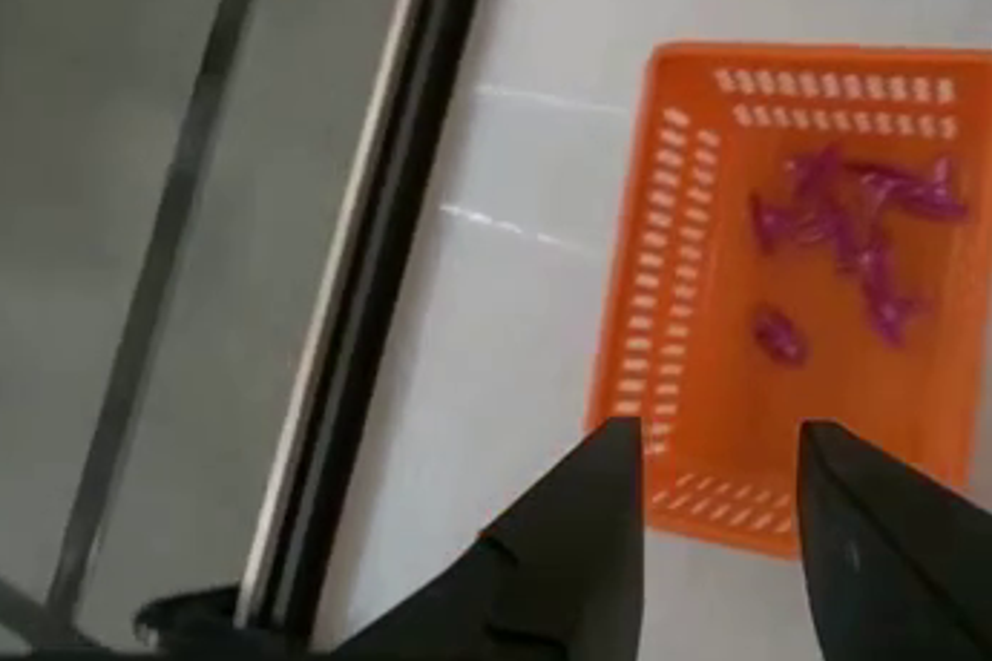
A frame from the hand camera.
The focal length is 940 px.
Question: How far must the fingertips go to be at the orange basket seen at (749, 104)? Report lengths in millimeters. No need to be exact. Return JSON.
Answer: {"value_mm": 232}

